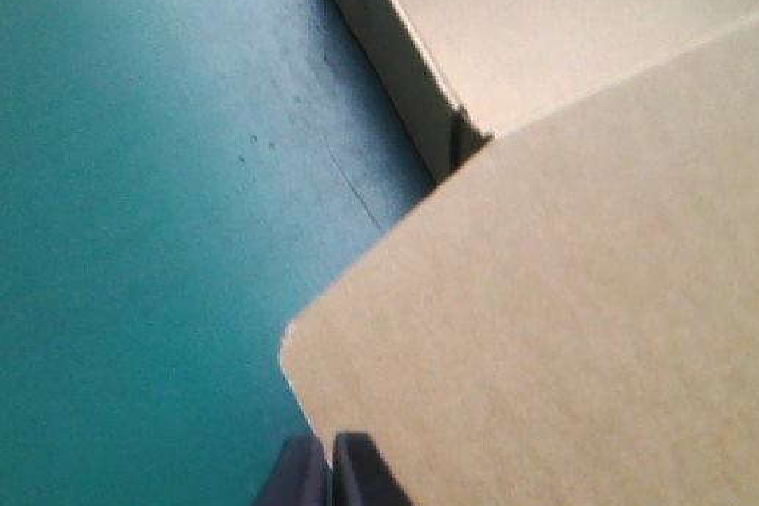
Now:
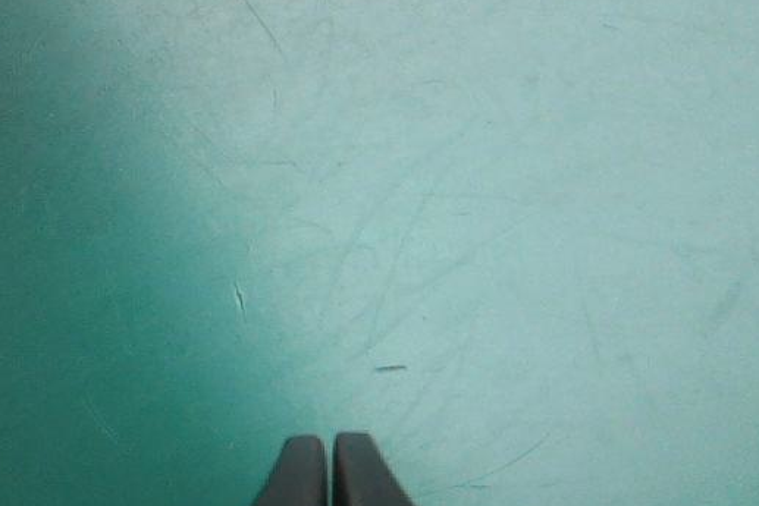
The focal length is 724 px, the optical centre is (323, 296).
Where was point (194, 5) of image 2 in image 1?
[316, 198]
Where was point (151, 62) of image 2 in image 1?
[287, 242]
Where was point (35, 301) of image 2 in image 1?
[213, 417]
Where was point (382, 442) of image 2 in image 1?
out of view
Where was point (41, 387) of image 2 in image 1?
[219, 479]
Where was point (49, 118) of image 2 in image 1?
[217, 284]
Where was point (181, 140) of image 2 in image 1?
[309, 300]
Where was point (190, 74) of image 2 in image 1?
[314, 251]
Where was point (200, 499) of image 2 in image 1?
out of view
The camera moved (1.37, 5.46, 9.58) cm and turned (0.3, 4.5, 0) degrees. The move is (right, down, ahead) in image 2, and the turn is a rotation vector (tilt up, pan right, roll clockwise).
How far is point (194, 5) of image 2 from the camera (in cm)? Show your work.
In image 1: (316, 198)
Lens distortion: small
Without the rotation = (316, 198) rotated by (-0.3, -4.5, 0) degrees = (259, 201)
Disparity in y = 201 − 5 = 196 px
Pixels from centre = 201 − 296 = -95 px
Depth = (focal length × move down − pixels from centre × move ahead) / disparity = (724 × 5.46 − (-95) × 9.58) / 196 = (3953.04 − (-910.1)) / 196 = 4863.14 / 196 = 24.8 cm
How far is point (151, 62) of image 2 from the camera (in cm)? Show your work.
In image 1: (287, 242)
Lens distortion: small
Without the rotation = (287, 242) rotated by (-0.3, -4.5, 0) degrees = (230, 245)
Disparity in y = 245 − 62 = 183 px
Pixels from centre = 245 − 296 = -51 px
Depth = (focal length × move down − pixels from centre × move ahead) / disparity = (724 × 5.46 − (-51) × 9.58) / 183 = (3953.04 − (-488.58)) / 183 = 4441.62 / 183 = 24.3 cm
